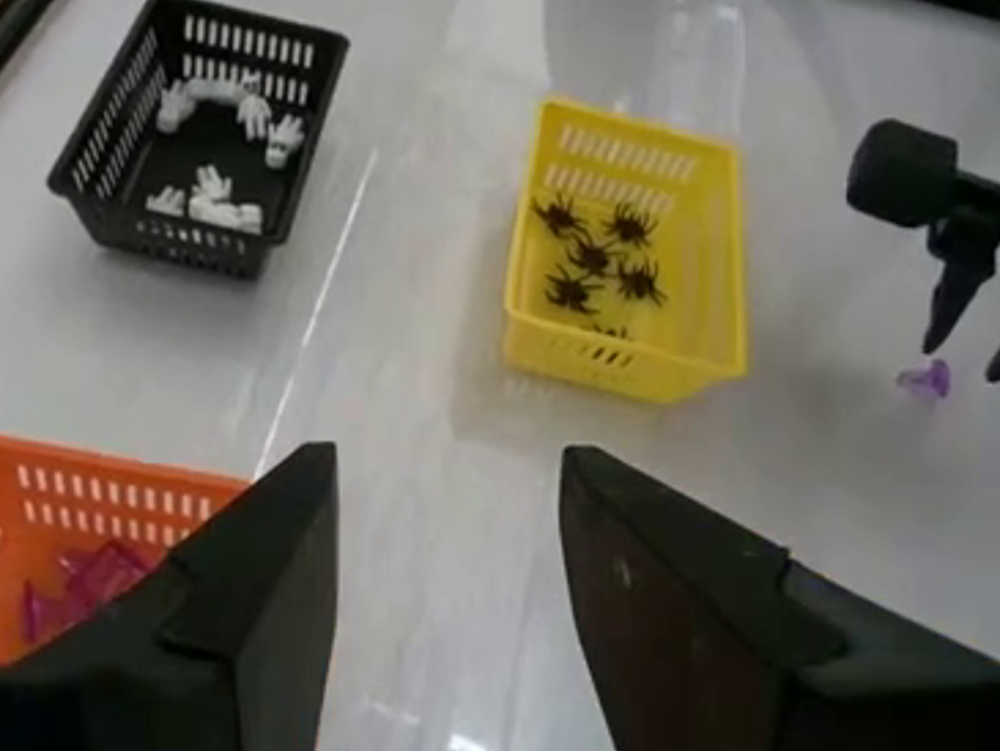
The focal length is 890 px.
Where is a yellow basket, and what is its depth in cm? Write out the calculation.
Pixel: (612, 160)
Endpoints: (516, 232), (742, 277)
Size in the image = sqrt((742 - 516)^2 + (277 - 232)^2) = 230 px
Real size ≈ 12.1 cm
Depth = focal length * real size / size in the image = 890 * 12.1 / 230 = 46.8 cm
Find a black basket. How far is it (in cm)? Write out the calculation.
Pixel: (195, 37)
Endpoints: (92, 101), (307, 165)
Size in the image = sqrt((307 - 92)^2 + (165 - 101)^2) = 224 px
Real size ≈ 11.9 cm
Depth = focal length * real size / size in the image = 890 * 11.9 / 224 = 47.3 cm
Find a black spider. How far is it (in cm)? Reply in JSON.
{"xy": [568, 289], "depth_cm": 47.5}
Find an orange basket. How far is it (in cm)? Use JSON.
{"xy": [39, 500], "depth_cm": 35.1}
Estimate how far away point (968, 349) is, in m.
0.50
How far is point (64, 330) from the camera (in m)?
0.42
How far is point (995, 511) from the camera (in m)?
0.44
